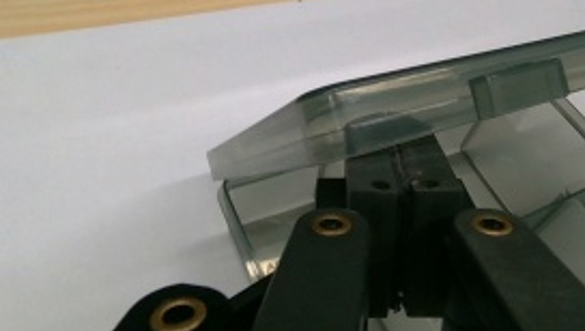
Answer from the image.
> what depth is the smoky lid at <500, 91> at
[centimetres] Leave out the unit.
8.9
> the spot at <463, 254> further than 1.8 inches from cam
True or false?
True.
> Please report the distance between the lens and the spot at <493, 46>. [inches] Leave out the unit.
13.2
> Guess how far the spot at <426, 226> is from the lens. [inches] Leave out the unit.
3.1
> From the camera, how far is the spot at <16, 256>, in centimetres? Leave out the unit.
21.6
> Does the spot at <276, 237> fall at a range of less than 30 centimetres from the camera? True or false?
True.
